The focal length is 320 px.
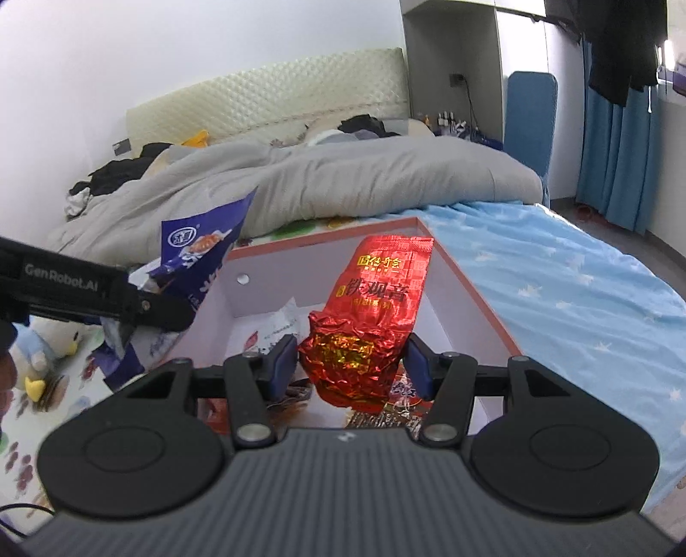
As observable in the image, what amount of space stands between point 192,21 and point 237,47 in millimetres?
391

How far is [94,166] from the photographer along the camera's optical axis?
1.694 metres

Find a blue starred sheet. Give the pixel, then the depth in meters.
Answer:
(557, 279), 0.438 meters

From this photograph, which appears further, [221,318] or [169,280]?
[221,318]

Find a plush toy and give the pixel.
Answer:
(47, 343)

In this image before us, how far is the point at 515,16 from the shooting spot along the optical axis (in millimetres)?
1147

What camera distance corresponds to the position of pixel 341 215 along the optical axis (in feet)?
2.372

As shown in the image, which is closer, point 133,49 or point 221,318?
point 221,318

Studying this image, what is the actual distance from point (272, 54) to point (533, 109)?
1501mm

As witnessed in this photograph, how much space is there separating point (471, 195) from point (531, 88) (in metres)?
1.056

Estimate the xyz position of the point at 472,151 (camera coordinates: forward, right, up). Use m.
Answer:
(0.752, 0.323, 0.300)

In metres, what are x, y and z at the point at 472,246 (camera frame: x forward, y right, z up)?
(0.552, 0.226, 0.035)

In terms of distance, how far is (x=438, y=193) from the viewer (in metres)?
0.698

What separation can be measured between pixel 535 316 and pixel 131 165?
1739mm

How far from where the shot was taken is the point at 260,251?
17.04 inches

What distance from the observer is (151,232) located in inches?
26.20

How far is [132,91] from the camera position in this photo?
150.7cm

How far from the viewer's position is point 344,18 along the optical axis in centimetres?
151.2

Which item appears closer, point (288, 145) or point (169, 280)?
point (169, 280)

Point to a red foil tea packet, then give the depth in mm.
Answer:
[372,309], 146 mm
